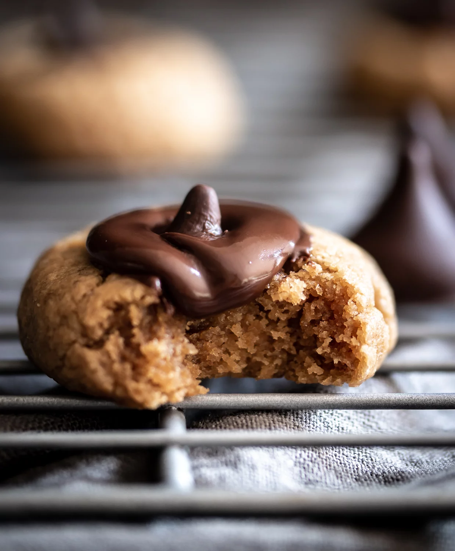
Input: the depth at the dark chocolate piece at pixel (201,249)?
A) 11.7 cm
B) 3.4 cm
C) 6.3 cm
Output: A) 11.7 cm
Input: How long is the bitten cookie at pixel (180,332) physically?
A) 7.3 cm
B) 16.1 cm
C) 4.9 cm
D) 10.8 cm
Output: C) 4.9 cm
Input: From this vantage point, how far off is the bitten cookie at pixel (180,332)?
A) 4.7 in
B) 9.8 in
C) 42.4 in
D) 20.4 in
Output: A) 4.7 in
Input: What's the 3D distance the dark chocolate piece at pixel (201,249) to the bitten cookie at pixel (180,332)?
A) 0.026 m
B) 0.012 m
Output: B) 0.012 m
